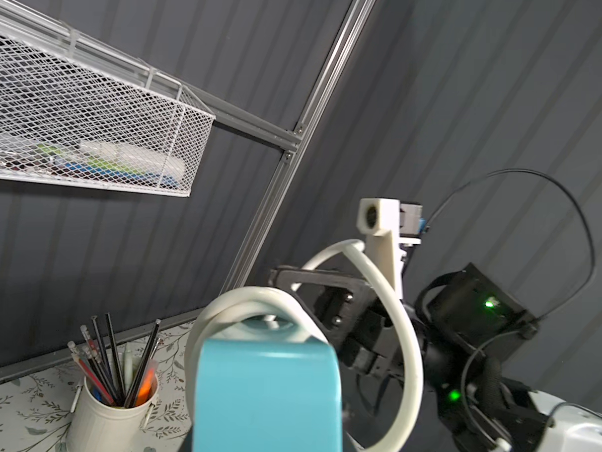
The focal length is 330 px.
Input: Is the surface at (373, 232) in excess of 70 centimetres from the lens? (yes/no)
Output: No
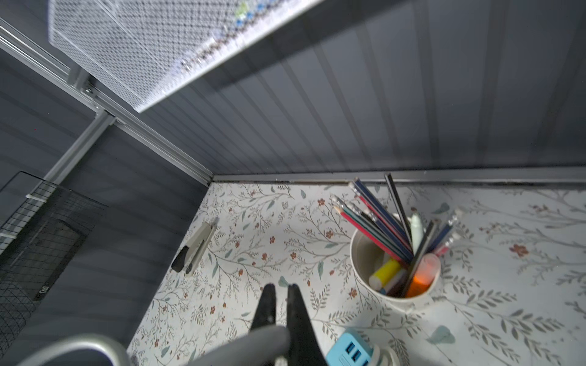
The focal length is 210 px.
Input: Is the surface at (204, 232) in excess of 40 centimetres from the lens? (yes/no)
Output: Yes
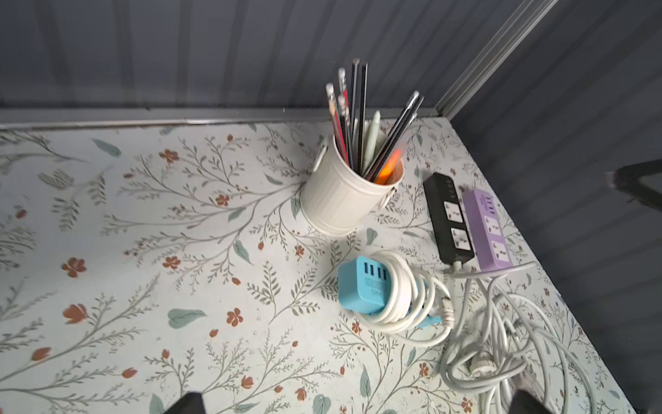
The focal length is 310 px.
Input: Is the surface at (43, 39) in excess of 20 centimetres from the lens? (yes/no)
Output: Yes
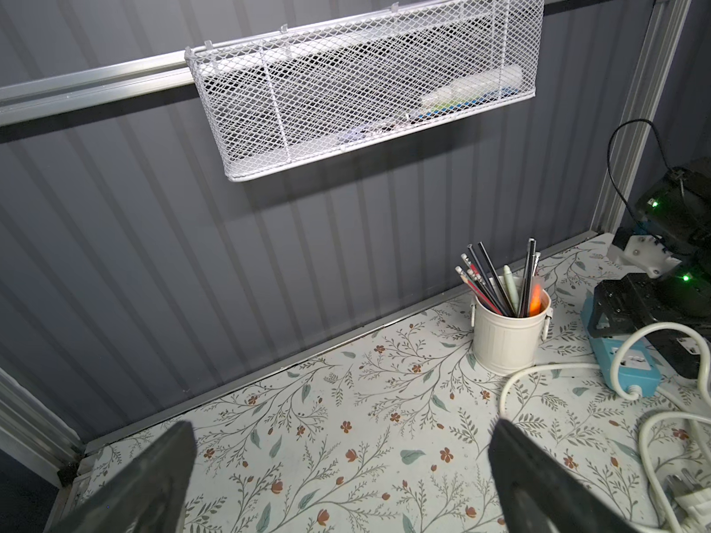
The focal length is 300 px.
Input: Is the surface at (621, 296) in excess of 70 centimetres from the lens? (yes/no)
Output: No
